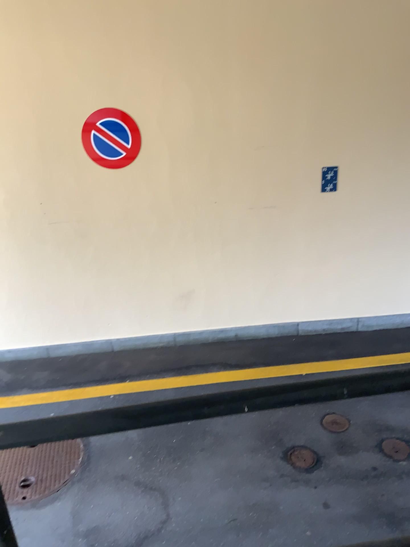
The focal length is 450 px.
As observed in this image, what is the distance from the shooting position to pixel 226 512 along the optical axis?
8.86 ft

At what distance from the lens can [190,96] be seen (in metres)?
3.79

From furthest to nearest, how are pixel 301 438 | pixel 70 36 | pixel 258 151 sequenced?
1. pixel 258 151
2. pixel 70 36
3. pixel 301 438

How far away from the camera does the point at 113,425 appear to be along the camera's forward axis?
0.75m

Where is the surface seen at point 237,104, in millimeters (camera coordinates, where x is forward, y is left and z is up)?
(3840, -278, 1373)

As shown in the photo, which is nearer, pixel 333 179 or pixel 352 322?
pixel 333 179

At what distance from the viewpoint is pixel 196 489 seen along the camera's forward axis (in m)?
2.89

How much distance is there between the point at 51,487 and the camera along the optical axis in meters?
2.99

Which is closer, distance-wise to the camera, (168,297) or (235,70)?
(235,70)

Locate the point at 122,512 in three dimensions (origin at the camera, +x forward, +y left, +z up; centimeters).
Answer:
(276, 50, -149)

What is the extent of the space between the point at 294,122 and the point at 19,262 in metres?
2.79

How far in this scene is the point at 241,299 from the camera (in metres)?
4.50

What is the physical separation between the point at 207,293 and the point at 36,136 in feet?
6.79

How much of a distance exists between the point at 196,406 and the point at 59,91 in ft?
11.7

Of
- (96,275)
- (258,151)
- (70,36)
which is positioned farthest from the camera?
(96,275)

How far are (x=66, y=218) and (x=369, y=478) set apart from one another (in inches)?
124

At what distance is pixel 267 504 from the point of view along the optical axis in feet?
9.01

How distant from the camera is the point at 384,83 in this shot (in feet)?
12.7

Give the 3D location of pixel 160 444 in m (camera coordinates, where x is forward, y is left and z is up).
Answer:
(3.30, 0.32, -1.28)

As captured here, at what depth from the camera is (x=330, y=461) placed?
3059 millimetres

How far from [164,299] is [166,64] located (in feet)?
6.89

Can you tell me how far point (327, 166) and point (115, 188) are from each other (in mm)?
1898

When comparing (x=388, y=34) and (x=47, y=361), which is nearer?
(x=388, y=34)
